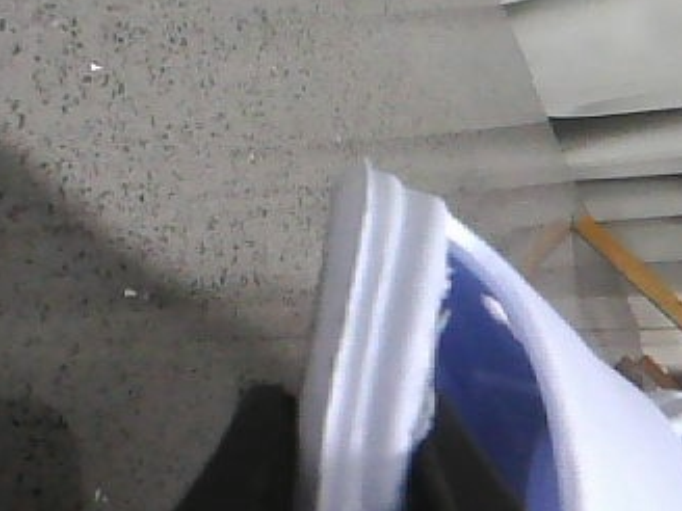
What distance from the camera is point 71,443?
0.26 metres

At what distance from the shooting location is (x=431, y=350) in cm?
10.3

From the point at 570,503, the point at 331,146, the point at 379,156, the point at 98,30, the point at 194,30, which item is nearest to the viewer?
the point at 570,503

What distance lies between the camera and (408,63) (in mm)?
521

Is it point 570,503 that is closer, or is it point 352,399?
point 352,399

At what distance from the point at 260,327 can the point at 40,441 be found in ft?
0.39

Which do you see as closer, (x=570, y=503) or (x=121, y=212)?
(x=570, y=503)

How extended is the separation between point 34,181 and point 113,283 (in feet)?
0.13

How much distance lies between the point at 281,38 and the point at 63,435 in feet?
0.60

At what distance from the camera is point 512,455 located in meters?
0.15

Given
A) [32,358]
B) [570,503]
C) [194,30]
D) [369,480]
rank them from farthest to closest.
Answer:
[194,30], [32,358], [570,503], [369,480]

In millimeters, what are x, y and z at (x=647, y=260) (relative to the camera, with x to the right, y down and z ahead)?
(353, 5, 1183)

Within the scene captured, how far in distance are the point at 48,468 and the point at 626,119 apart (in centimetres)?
79.2

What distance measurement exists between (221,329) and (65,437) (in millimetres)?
82

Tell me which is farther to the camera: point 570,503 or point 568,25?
point 568,25

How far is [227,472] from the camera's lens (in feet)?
0.31

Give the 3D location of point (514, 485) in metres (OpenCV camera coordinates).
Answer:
(0.025, 0.033, 0.153)

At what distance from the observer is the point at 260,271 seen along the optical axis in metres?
0.35

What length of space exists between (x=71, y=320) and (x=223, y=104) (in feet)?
0.35

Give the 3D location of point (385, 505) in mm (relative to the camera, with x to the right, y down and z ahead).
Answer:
(4, 23, 95)

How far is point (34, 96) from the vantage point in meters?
0.25

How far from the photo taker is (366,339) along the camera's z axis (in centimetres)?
10.0

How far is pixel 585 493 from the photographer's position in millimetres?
127
